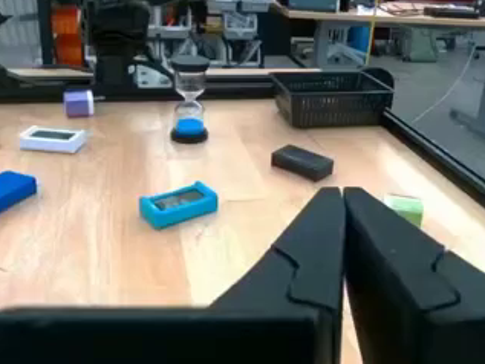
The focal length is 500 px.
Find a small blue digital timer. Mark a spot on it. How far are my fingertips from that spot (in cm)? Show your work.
Where the fingertips would meet: pixel (339, 206), depth ≈ 10.9 cm
Small blue digital timer: pixel (169, 208), depth ≈ 42.7 cm
Forward = object depth - fingertip depth = 42.7 - 10.9 = 31.8 cm
Right of the fingertips ≈ -11.5 cm
Down from the fingertips ≈ 5.6 cm
Total distance = √(forward² + right² + down²) = √(31.8² + (-11.5)² + 5.6²) = 34.3 cm
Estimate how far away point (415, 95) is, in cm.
365.5
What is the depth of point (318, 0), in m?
2.31
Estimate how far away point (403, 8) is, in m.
2.68
